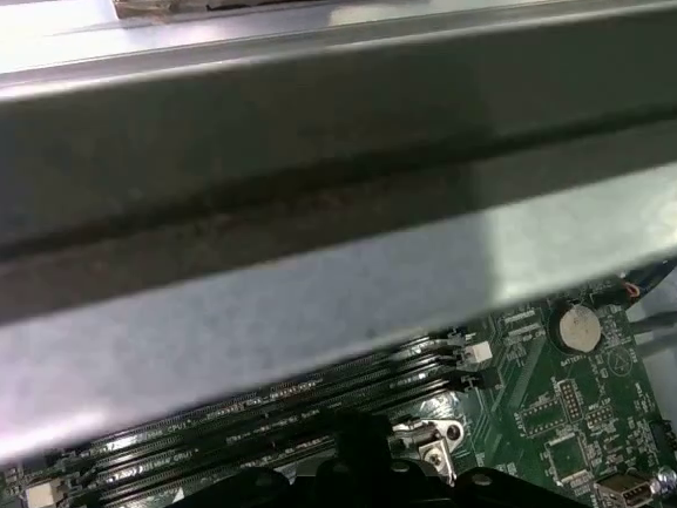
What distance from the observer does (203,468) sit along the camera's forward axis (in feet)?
0.524

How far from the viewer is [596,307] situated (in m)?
0.205

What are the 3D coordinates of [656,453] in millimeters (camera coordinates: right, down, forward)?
(137, 86, 198)

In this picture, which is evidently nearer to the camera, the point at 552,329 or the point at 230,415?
the point at 230,415

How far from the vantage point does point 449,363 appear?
7.08 inches

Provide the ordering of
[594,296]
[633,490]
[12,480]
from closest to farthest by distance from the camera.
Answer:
[12,480], [633,490], [594,296]

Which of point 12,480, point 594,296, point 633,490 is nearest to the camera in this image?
point 12,480

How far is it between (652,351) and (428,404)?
12.7 cm

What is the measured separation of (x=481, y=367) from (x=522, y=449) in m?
0.043

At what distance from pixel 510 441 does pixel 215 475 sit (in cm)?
11.5

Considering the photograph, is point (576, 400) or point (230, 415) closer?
point (230, 415)

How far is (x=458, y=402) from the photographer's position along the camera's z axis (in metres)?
0.184

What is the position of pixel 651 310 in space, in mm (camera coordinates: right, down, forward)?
(156, 28, 230)

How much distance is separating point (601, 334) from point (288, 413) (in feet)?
0.461

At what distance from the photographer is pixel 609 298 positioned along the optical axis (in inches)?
7.94

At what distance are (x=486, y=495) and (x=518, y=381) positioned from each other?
0.327 ft

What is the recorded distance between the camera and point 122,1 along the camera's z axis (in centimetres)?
19.9

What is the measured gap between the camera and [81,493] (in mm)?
144

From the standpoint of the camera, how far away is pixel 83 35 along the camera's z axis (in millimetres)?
199

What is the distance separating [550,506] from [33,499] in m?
0.140

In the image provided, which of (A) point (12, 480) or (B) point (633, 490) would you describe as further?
(B) point (633, 490)

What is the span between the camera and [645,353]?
0.224 m

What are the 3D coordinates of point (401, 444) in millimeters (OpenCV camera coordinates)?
(24, 71, 174)
